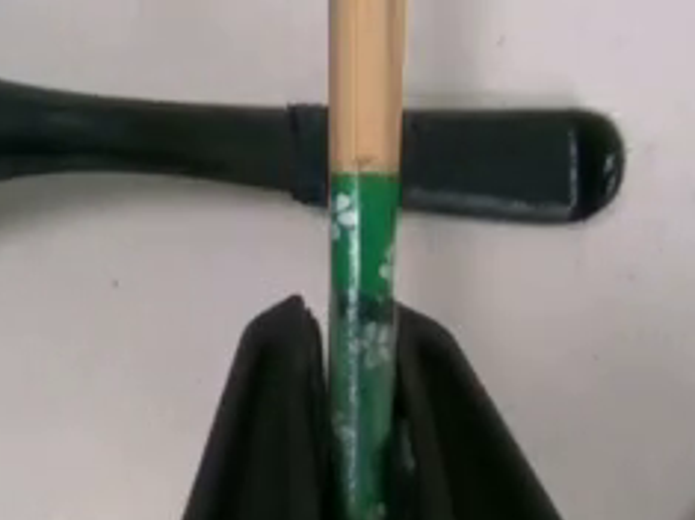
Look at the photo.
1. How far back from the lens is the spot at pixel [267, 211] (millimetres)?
146 millimetres
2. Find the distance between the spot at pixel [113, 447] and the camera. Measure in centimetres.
14.0 centimetres
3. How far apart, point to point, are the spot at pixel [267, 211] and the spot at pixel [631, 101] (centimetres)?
5.8 centimetres
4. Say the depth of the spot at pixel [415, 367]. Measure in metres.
0.108 metres
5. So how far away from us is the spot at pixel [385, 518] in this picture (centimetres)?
10.2 centimetres
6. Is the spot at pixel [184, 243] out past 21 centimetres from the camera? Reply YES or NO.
NO
